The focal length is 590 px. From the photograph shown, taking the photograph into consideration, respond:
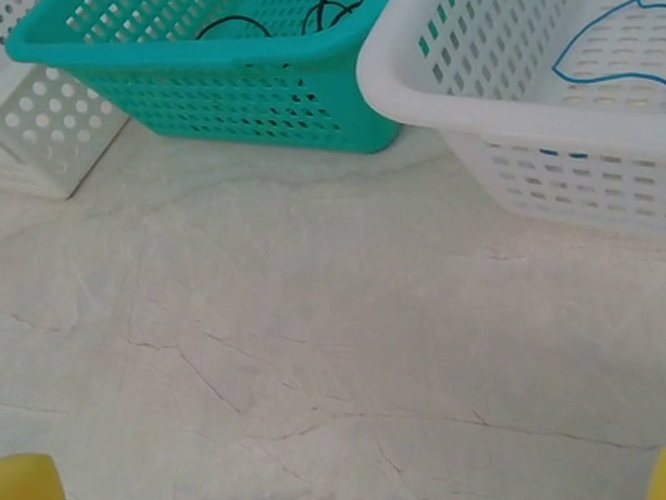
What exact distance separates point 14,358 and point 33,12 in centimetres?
21.5

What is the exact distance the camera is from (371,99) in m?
0.21

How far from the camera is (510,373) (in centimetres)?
24.3

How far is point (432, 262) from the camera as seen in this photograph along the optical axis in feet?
0.95

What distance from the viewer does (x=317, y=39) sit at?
246 mm

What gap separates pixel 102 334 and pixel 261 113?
0.513 ft

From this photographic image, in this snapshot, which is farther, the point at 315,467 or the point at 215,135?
the point at 215,135

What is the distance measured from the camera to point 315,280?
1.013 feet

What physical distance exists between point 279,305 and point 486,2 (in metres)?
0.18

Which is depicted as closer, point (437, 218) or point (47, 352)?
point (437, 218)

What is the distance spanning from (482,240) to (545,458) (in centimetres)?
10.7

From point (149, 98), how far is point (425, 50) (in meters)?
0.19

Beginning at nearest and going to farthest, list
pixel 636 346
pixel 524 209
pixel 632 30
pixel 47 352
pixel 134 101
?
pixel 636 346 < pixel 524 209 < pixel 632 30 < pixel 47 352 < pixel 134 101

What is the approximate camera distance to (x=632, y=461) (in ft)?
0.68

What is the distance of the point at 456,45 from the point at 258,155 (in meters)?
0.16

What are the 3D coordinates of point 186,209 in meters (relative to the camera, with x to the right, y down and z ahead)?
(-0.093, -0.026, 0.378)

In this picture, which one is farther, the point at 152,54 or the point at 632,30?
the point at 632,30

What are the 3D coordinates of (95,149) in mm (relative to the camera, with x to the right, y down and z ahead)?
(-176, -75, 440)

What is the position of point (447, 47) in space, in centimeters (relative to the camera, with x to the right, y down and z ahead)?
(5.0, -8.9, 25.8)

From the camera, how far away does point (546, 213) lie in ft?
0.86

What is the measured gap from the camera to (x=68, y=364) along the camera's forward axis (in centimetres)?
33.7

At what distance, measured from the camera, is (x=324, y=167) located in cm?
35.5

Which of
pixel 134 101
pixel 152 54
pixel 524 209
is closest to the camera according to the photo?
pixel 524 209
